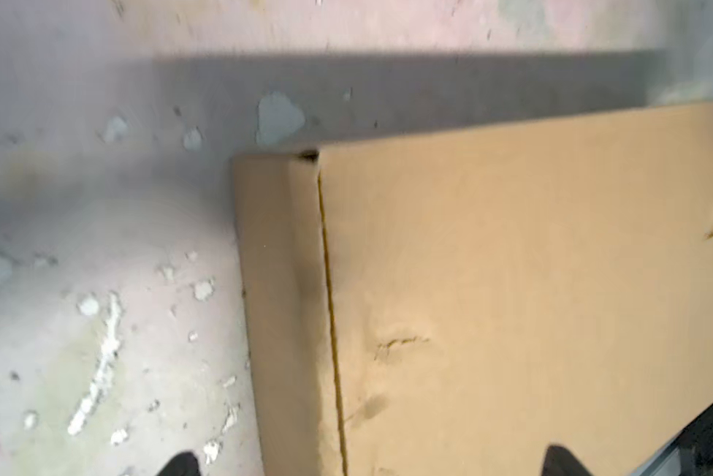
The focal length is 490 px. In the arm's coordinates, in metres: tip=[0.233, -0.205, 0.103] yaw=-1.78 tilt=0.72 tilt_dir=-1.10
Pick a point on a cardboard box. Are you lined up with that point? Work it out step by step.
Cardboard box: pixel (495, 296)
Spot straight below the gripper: (208, 334)
Gap right in the image ≈ 0.083 m
Gap up in the image ≈ 0.012 m
Image right, in the arm's axes = (cos(yaw), sin(yaw)) = (cos(-1.78), sin(-1.78)) = (-0.208, -0.978)
Image up, in the arm's axes = (-sin(yaw), cos(yaw)) = (0.978, -0.208)
Move = gap right × image right + gap up × image up = 0.083 × (-0.208, -0.978) + 0.012 × (0.978, -0.208) = (-0.006, -0.084) m
Target = tip + move = (0.233, -0.205) + (-0.006, -0.084) = (0.227, -0.289) m
Distance to move = √((-0.006)² + (-0.084)²) = 0.084 m
Lined up (within 0.02 m)? 0.084 ≥ 0.02, so no
